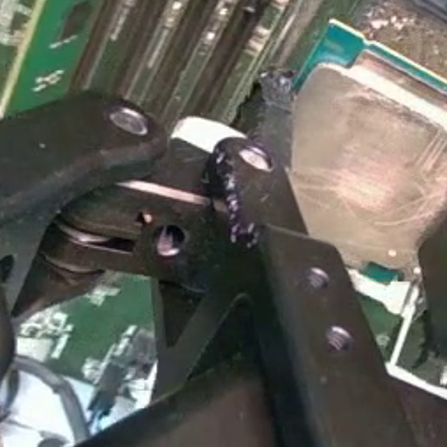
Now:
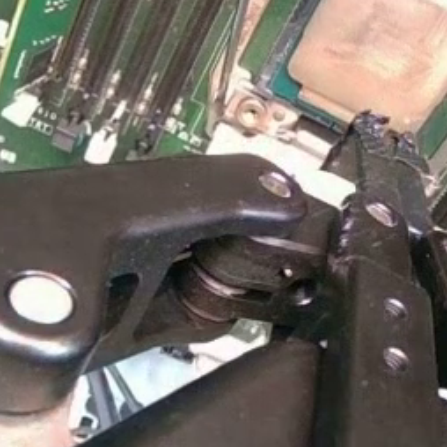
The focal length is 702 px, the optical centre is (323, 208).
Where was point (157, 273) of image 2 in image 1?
on the gripper
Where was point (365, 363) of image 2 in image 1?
on the gripper
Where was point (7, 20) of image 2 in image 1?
out of view
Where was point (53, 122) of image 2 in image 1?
hidden
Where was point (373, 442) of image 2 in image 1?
on the gripper
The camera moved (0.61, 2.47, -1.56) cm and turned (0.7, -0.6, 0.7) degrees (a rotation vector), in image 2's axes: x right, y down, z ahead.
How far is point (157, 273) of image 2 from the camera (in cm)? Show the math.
Match in image 1: it moves with the camera, so can't triangulate
Depth by eye ≈ 9.6 cm
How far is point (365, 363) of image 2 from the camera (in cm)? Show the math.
Match in image 1: it moves with the camera, so can't triangulate
Depth by eye ≈ 7.8 cm
